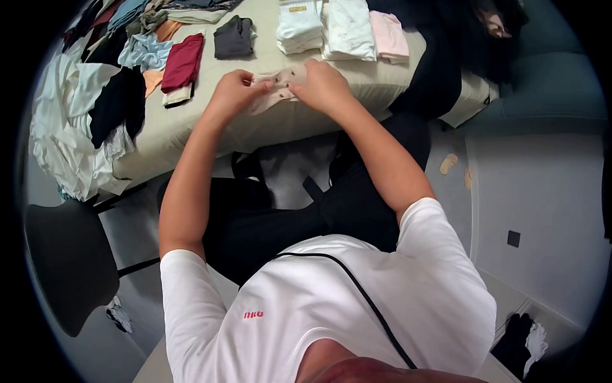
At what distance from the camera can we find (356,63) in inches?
14.88

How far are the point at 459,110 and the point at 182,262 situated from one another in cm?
91.8

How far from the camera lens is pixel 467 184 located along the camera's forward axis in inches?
38.89

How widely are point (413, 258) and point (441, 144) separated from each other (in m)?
0.99

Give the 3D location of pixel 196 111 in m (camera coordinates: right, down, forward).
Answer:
(-0.285, -0.190, 0.364)

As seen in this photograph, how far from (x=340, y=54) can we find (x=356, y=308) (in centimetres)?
44.8

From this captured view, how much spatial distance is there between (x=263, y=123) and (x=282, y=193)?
0.48 m

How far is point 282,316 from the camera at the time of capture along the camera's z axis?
0.693 ft

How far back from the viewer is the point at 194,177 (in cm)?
27.1

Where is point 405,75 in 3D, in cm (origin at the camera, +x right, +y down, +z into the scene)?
(22.0, -29.9, 39.8)

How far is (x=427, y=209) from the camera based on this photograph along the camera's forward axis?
0.30 meters

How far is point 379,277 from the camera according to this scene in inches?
9.38

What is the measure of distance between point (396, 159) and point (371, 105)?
0.23 m

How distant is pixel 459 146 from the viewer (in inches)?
37.15

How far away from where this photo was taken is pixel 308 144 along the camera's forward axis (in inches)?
52.22

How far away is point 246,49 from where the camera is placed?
328 millimetres

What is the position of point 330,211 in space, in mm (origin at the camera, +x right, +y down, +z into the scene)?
(26, 41, 427)

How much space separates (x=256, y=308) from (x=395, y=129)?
1.472ft
